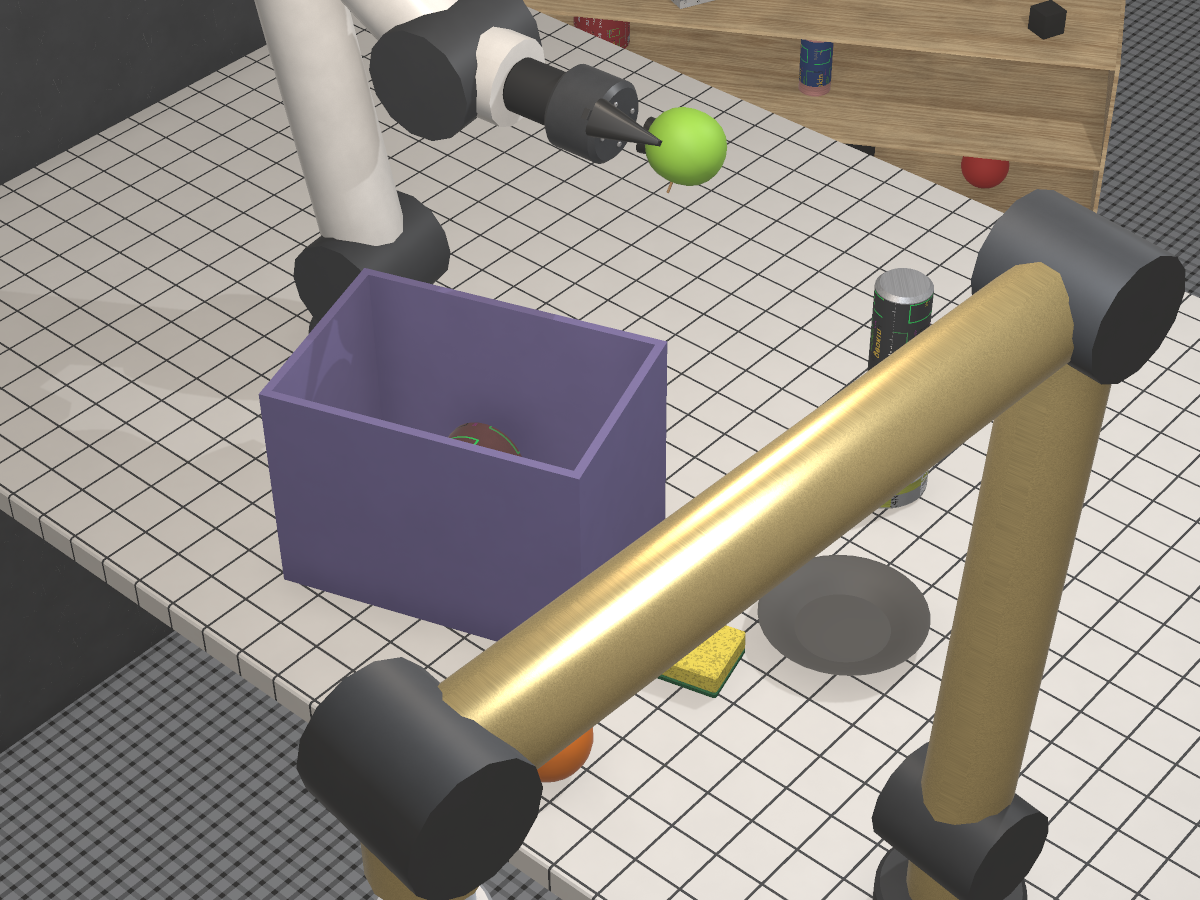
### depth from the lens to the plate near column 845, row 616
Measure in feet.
6.7 feet

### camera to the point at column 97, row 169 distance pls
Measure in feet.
8.6 feet

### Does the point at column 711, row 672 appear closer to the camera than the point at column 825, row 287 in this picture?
yes

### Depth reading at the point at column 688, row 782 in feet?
6.3 feet

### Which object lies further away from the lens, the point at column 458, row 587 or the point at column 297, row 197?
the point at column 297, row 197

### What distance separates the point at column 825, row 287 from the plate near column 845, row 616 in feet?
1.7 feet

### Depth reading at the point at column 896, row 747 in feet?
6.3 feet

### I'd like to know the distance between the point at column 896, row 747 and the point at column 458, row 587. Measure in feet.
1.3 feet

